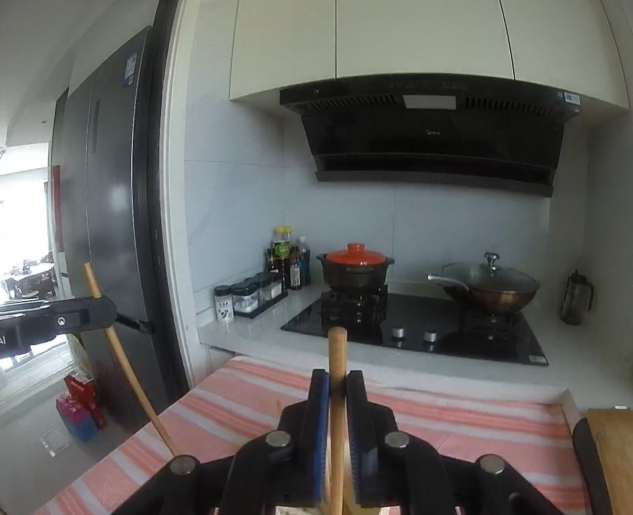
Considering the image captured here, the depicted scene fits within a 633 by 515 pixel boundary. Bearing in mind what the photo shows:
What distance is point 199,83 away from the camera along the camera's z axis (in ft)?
2.634

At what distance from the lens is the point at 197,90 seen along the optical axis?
0.799 meters

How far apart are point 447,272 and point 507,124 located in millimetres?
522

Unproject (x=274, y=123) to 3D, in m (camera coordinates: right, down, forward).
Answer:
(-0.180, -0.570, 1.220)

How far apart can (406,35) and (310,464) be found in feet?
3.134

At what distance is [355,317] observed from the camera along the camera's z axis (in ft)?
3.050

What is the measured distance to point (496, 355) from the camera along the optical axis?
26.04 inches

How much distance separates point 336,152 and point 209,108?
0.475 meters

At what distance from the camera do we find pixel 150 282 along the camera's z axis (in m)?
0.854

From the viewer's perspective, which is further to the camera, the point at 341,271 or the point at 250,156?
the point at 250,156

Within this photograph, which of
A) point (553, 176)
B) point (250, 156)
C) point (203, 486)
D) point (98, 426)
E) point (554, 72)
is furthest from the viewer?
point (98, 426)

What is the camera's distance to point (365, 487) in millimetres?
61

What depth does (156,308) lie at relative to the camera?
2.844 ft

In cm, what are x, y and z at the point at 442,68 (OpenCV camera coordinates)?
(32.1, -52.0, 66.8)

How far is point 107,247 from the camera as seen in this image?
38.31 inches

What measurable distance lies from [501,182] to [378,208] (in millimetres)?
489

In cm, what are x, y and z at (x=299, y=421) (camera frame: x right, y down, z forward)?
(-0.6, 5.1, 8.7)

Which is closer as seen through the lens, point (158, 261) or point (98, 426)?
point (158, 261)

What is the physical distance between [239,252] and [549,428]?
1070 millimetres

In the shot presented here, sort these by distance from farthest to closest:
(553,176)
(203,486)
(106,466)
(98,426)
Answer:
(98,426), (553,176), (106,466), (203,486)

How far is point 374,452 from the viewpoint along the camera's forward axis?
6.8cm

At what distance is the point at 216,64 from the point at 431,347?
1.090 metres

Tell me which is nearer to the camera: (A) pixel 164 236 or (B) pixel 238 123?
(A) pixel 164 236
